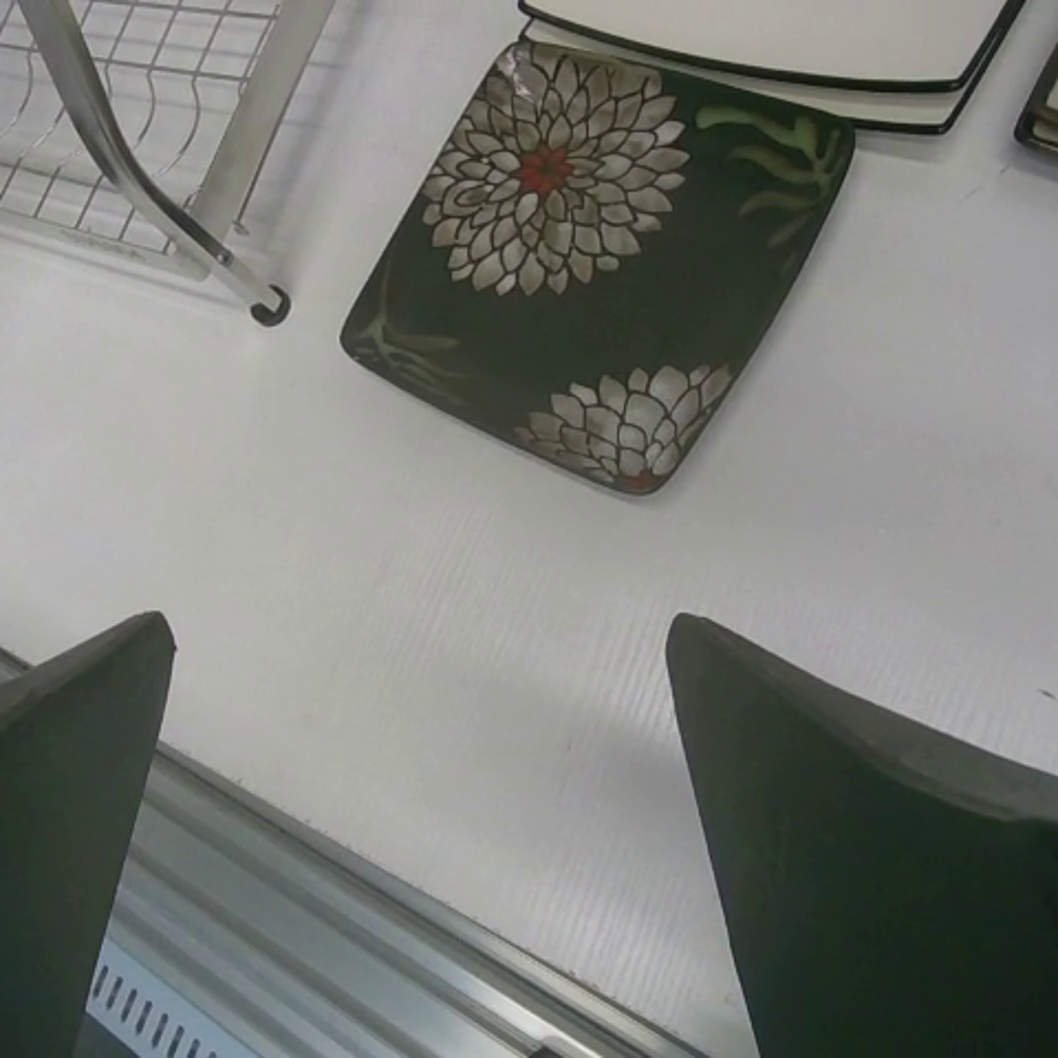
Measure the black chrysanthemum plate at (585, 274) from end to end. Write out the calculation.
True size ≈ 19.4 cm
Endpoints: (497, 434), (691, 78)
Size in the image = √((691 - 497)² + (434 - 78)²) = 405 px
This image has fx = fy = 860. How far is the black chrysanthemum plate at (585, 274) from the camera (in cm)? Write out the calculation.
Depth = focal length · true size / size in the image = 860 · 19.4 / 405 = 41.2 cm
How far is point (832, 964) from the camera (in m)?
0.09
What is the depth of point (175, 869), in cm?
45.2
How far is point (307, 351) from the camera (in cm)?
48.6
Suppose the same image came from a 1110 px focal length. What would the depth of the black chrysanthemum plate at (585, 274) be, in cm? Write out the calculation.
Depth = focal length · true size / size in the image = 1110 · 19.4 / 405 = 53.2 cm
